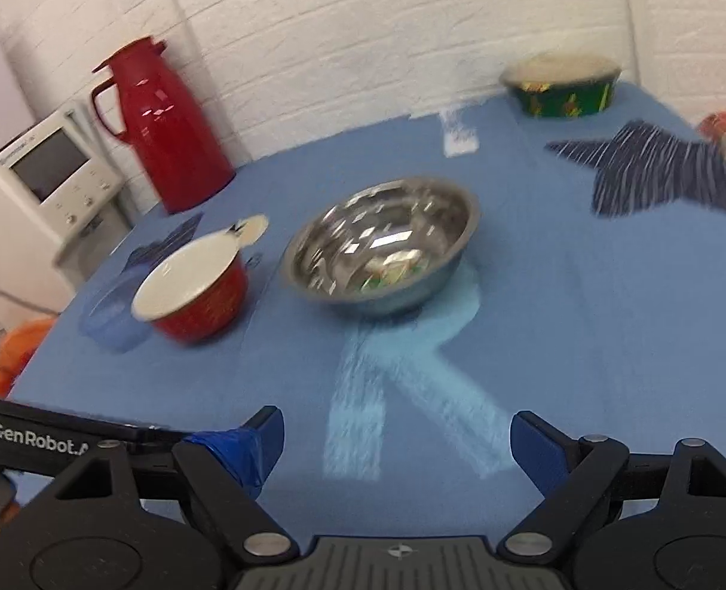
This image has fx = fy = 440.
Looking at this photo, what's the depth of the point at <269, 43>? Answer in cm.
62.6 centimetres
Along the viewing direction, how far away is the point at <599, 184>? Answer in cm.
35.0 centimetres
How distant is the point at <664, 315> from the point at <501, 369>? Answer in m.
0.109 metres
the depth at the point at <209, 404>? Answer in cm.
31.0 centimetres
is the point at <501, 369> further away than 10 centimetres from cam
yep
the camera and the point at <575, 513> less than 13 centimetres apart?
yep
